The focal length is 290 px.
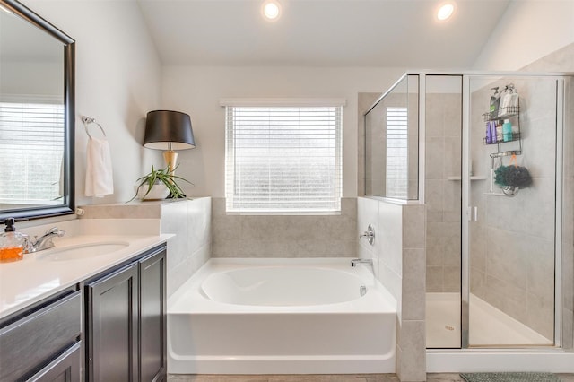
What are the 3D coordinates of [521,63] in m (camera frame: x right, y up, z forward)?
(1.84, 1.00, 2.31)

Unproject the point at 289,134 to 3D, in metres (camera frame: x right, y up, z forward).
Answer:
(0.02, 0.55, 2.86)

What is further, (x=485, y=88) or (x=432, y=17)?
(x=432, y=17)

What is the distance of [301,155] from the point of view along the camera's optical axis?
2861 millimetres

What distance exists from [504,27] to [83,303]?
337 cm

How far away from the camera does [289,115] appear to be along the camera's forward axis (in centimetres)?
286

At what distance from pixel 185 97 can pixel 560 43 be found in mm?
2965

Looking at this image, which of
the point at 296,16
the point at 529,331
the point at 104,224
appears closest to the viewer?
the point at 104,224

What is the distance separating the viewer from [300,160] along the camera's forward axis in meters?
2.87

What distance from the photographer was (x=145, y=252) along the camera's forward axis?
1405mm

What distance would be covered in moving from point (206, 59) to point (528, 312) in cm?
329

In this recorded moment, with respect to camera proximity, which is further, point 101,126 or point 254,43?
point 254,43

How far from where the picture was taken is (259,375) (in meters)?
1.80

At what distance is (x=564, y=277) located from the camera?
75.0 inches

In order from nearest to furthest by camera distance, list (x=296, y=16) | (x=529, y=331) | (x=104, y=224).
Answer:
(x=104, y=224) < (x=529, y=331) < (x=296, y=16)

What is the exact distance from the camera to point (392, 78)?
111 inches

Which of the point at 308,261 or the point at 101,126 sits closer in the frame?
the point at 101,126

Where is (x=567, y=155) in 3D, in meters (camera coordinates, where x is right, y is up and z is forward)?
(1.81, 0.23, 1.90)

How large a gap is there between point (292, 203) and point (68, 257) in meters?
1.87

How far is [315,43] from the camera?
8.62ft

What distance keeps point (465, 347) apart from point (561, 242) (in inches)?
36.7

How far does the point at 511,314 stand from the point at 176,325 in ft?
7.70

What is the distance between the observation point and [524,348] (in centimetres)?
188
